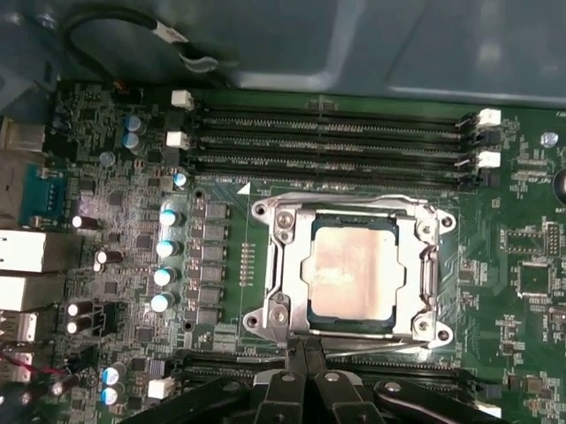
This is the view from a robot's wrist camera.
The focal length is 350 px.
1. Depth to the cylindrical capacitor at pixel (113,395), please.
16.3 cm
